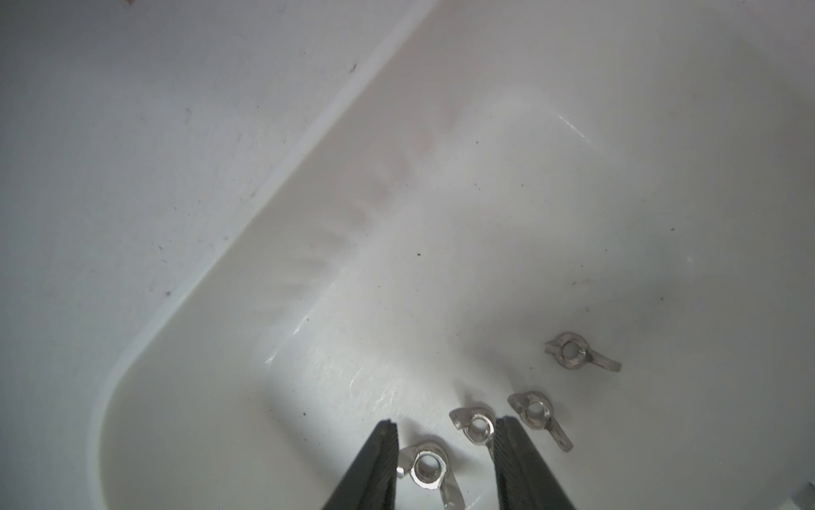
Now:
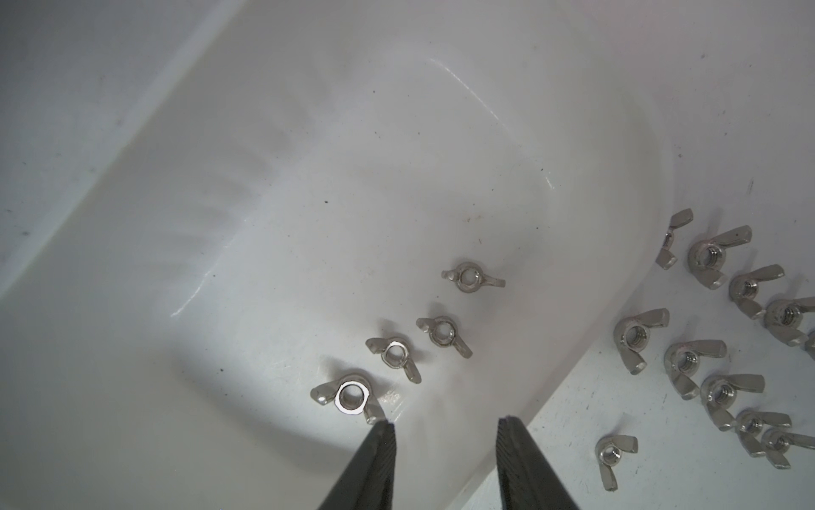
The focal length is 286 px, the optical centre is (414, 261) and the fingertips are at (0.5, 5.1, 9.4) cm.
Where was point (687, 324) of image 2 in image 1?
out of view
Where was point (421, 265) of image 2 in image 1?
[514, 330]
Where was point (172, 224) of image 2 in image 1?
[279, 274]
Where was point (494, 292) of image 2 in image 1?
[602, 373]
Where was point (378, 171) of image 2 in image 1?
[476, 224]
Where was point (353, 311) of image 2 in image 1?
[435, 372]
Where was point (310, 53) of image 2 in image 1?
[418, 105]
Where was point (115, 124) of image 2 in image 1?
[249, 196]
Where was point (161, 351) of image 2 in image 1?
[255, 388]
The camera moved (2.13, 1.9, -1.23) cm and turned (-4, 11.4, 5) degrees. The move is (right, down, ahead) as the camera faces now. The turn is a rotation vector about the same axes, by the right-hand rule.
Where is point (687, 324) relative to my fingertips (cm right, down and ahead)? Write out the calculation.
Same point in image 1: out of view, so can't triangulate
Depth: about 18.3 cm
Right of the camera: about 17.5 cm
Down from the camera: about 3.8 cm
From the fingertips = (right, down, depth) - fingertips = (17.5, 3.8, 18.3) - (0.5, 5.1, 9.4) = (17.0, -1.3, 8.9) cm
Between the fingers? no
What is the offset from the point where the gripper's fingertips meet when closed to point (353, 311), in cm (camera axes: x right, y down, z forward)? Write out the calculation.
Same point in image 1: (435, 372)
Lens distortion: small, but non-square pixels can throw off triangulation
Depth: about 15.9 cm
Right of the camera: about -3.4 cm
Down from the camera: about 2.6 cm
From the fingertips = (right, down, depth) - fingertips = (-3.4, 2.6, 15.9) - (0.5, 5.1, 9.4) = (-3.9, -2.5, 6.5) cm
Between the fingers? no
